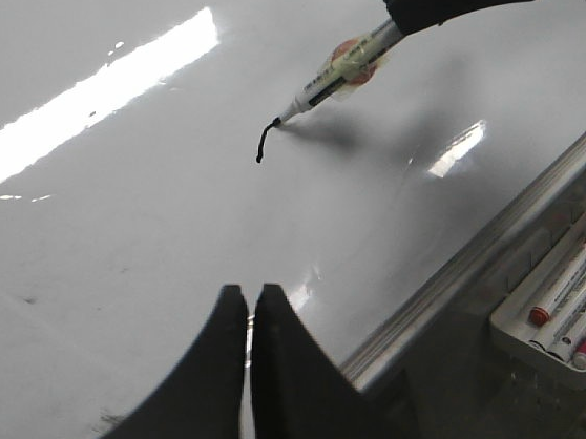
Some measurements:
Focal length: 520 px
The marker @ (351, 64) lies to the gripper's right.
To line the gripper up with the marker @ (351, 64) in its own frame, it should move 2.4 inches right and 1.0 inches up.
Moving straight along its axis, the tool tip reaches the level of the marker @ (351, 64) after 8.1 inches.
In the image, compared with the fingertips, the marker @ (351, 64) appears higher.
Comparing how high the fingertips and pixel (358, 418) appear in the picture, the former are higher.
